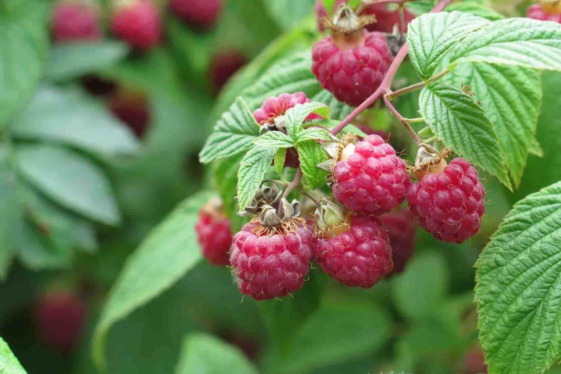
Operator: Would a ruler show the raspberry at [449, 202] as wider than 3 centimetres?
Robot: No
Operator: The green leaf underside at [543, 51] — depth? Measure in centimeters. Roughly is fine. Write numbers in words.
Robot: Twenty-six centimetres
